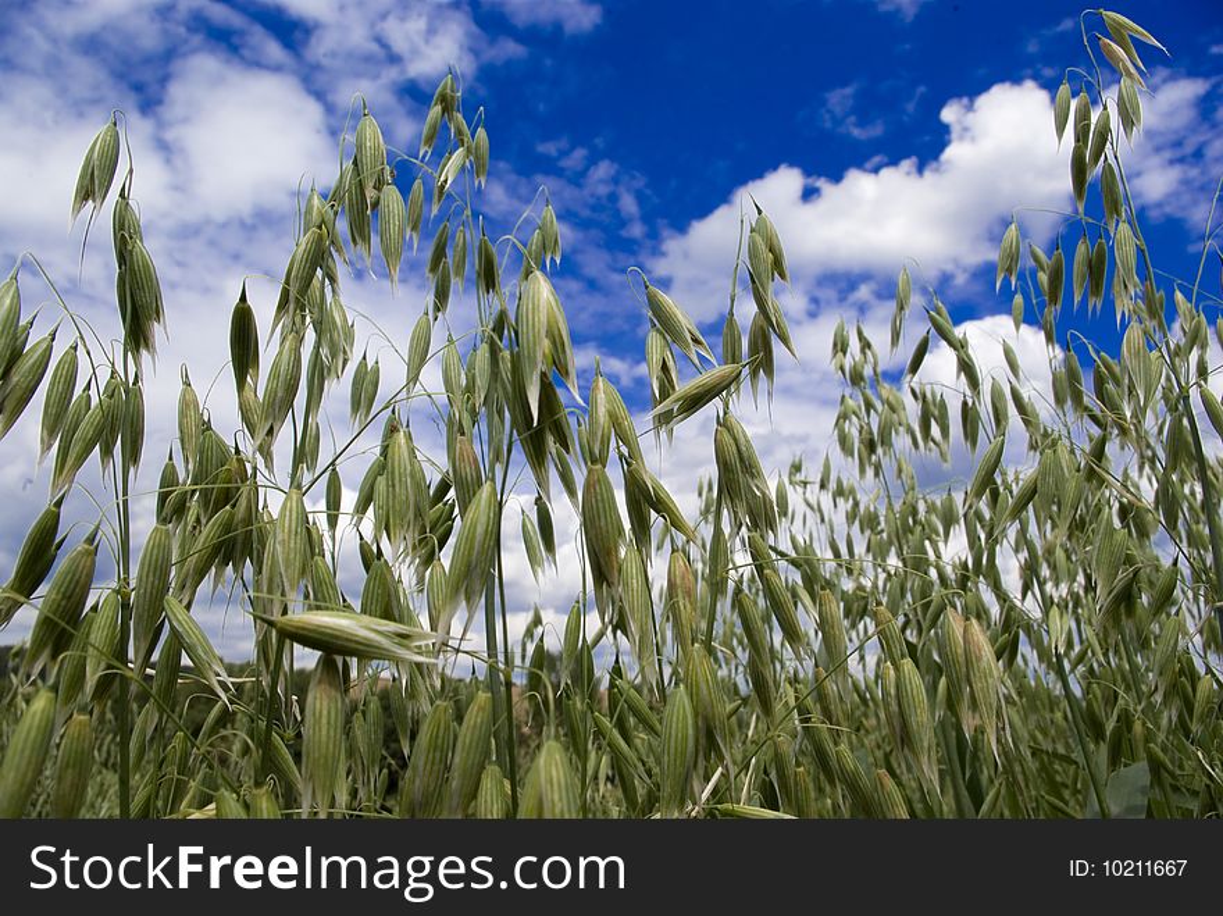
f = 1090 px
**Question:** dist the point at column 464, row 594 to the drooping seed pod located at column 323, row 734?
**Answer:** roughly 0.030 metres

**Question:** Let me know the depth of the drooping seed pod located at column 323, row 734.
**Answer:** roughly 0.166 metres

**Question:** How far does the point at column 528, row 416 sit from the point at column 353, row 631?
**Answer:** roughly 0.056 metres

**Question:** In terms of distance to the camera, which is greater: the point at column 528, row 416 or the point at column 353, row 631?
**Answer:** the point at column 528, row 416

